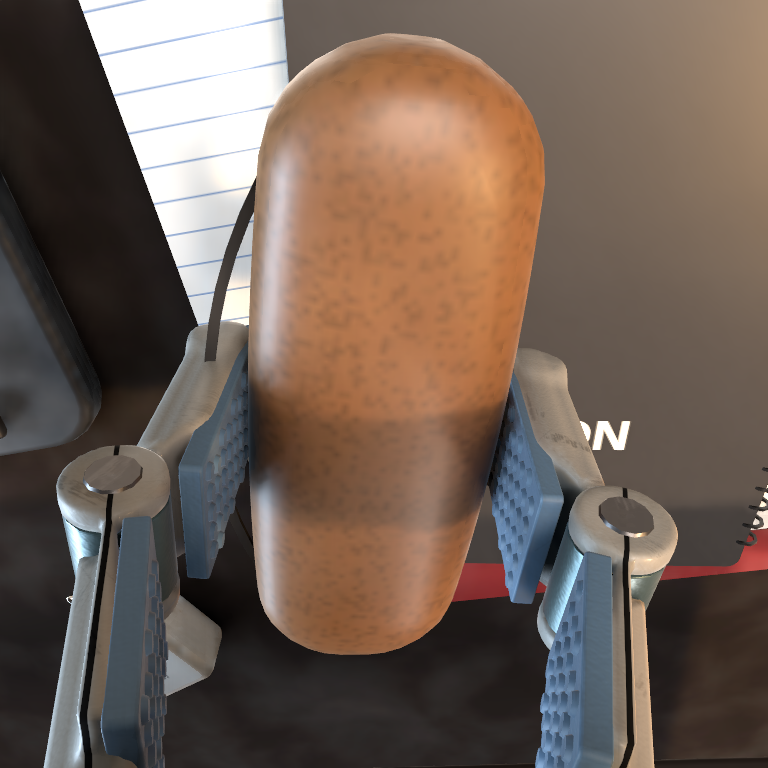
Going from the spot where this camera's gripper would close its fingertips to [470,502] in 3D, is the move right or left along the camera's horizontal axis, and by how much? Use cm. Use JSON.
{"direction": "right", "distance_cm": 1.8}

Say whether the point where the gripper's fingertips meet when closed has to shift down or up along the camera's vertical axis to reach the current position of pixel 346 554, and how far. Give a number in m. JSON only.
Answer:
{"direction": "down", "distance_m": 0.024}

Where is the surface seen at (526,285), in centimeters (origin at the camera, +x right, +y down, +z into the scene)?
(2.3, -1.6, 11.5)

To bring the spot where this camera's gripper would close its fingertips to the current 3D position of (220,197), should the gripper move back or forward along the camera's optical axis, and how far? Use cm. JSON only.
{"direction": "forward", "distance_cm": 6.3}

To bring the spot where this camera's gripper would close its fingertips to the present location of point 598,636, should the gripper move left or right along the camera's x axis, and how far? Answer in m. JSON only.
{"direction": "right", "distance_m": 0.028}

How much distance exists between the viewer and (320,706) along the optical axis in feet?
1.127

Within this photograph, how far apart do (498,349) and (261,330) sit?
0.126 ft

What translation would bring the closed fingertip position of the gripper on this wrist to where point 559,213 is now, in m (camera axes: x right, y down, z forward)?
(0.048, -0.053, 0.051)

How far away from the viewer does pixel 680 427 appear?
22.4 cm

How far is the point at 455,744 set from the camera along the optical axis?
35.9 centimetres

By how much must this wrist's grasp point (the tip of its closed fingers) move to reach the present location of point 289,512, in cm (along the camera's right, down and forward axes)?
(-1.5, 1.6, -0.6)

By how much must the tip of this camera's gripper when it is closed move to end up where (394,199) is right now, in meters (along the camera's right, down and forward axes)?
(0.004, -0.033, -0.038)

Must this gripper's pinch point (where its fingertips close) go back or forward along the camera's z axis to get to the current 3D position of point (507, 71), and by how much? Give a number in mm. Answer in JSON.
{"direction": "forward", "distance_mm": 32}

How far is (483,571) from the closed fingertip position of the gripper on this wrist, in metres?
0.161

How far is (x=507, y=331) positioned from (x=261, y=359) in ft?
0.132

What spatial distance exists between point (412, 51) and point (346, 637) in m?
0.113

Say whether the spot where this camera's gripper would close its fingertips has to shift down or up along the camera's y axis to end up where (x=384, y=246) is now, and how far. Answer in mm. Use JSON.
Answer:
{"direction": "up", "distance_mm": 28}

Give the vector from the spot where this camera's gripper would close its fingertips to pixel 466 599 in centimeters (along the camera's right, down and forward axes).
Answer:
(3.5, 7.9, 15.1)

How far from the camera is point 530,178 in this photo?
0.103 m

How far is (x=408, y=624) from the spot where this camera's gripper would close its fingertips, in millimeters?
45
